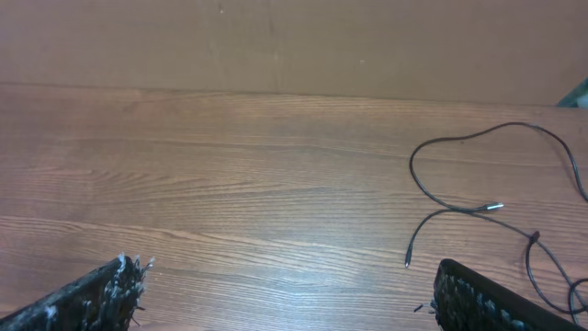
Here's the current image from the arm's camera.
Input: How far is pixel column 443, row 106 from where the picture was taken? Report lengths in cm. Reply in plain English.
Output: Relative to the camera, pixel column 443, row 106 sits at a depth of 72.1 centimeters.
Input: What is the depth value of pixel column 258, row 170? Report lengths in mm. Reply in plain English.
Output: The estimated depth of pixel column 258, row 170 from the camera is 658 millimeters.
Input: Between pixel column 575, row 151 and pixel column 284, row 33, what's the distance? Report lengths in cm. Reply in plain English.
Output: The real-world distance between pixel column 575, row 151 and pixel column 284, row 33 is approximately 67.7 centimeters.
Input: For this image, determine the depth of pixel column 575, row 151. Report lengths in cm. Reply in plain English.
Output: From where the picture was taken, pixel column 575, row 151 is about 64.0 centimeters away.
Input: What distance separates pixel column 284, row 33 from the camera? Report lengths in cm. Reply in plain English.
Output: Seen from the camera, pixel column 284, row 33 lies at a depth of 62.1 centimeters.
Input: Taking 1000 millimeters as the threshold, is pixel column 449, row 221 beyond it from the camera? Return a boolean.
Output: false
